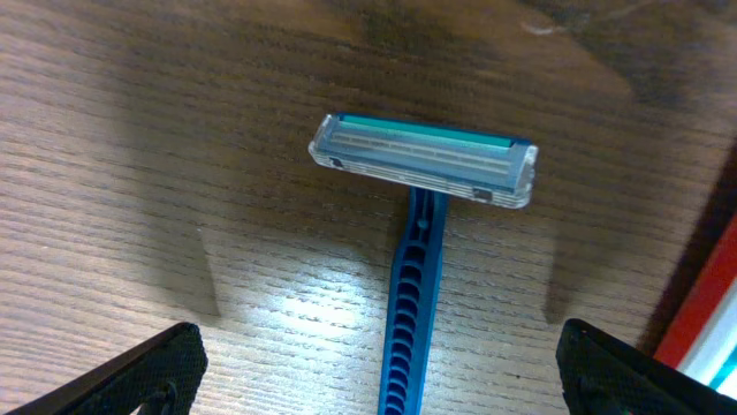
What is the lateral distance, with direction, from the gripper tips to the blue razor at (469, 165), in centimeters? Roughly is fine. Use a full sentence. Centering the tool tip on the blue razor at (469, 165) calls for a sideways translation of 2 cm right.
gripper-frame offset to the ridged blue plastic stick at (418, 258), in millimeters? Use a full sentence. Measured from the fingertips in the gripper's frame, the ridged blue plastic stick at (418, 258) lies 13 mm right, 20 mm up and 7 mm forward.
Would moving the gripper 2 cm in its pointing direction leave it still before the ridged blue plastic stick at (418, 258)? no
